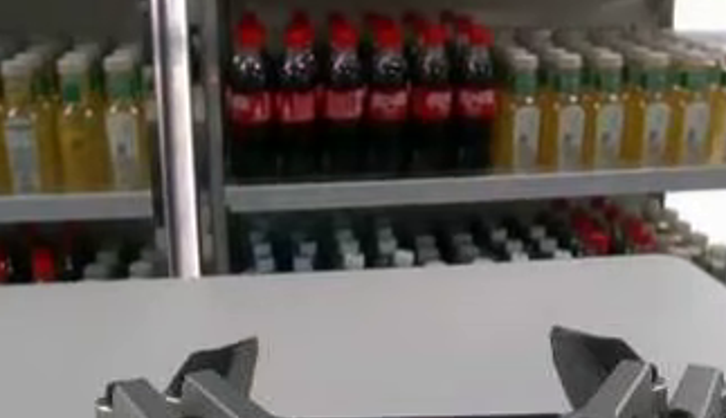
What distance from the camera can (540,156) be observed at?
1210 mm

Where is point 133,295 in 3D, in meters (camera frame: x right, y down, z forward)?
(-0.180, 0.068, 0.596)

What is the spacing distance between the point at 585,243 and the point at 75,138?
33.01 inches

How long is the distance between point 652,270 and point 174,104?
25.10 inches

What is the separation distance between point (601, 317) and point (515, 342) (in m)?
0.083

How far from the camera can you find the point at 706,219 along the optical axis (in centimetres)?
183.3

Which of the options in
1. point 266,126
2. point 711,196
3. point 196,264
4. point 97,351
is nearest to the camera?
point 97,351

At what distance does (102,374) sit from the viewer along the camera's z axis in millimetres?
484

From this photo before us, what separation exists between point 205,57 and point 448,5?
0.566 meters

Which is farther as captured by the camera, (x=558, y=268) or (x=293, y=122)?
(x=293, y=122)

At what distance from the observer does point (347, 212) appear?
4.608ft

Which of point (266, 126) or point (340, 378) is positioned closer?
point (340, 378)

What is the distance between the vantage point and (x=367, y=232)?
1361mm

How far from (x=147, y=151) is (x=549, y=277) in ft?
2.304

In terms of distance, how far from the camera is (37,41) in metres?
1.321

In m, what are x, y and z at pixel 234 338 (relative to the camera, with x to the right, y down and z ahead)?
(-0.089, 0.090, 0.529)

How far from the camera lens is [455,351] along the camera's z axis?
20.05 inches

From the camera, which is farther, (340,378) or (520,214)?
(520,214)

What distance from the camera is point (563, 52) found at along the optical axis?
3.906ft

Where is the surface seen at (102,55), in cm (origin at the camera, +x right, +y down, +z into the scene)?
(-40.6, -24.1, 116.9)

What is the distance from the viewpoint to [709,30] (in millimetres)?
1631

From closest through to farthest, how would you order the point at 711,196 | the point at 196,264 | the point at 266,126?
the point at 196,264
the point at 266,126
the point at 711,196

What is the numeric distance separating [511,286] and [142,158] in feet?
2.292
